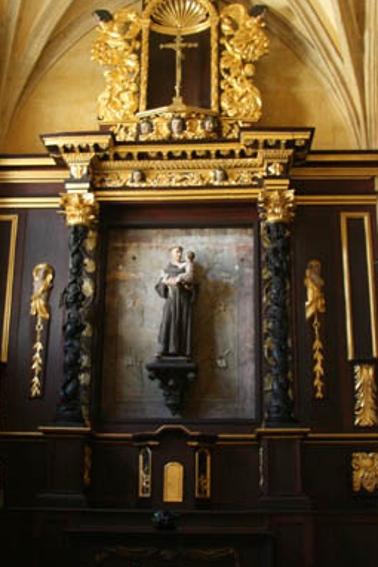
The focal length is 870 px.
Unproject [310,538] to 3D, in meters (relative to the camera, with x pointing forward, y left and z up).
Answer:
(8.63, -1.19, -2.49)

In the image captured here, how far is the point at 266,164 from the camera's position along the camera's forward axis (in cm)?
997

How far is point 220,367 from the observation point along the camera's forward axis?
996cm

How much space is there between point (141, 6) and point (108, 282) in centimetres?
387

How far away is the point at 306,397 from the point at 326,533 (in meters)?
1.51

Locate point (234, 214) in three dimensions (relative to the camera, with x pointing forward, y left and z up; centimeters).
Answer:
(1042, -55, 83)

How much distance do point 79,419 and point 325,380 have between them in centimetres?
273

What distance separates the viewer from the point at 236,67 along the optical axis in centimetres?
1072

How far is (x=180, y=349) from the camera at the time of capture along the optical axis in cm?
954

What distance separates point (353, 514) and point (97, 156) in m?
4.87

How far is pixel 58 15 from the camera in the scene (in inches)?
434

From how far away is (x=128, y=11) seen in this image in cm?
1098

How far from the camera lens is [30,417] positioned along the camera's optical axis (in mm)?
9745

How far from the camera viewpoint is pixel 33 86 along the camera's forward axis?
37.0ft

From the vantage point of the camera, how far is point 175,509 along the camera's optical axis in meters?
8.88

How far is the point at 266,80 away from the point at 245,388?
13.1 ft

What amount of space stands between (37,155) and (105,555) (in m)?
4.74

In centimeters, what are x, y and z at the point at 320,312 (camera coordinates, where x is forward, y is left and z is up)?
(988, -149, -32)
